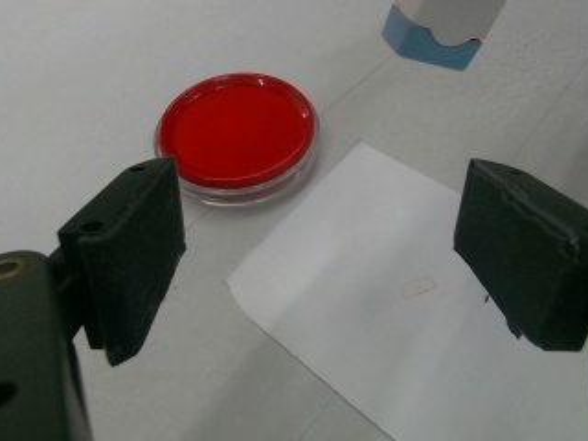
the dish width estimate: 3.0 inches
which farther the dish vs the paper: the dish
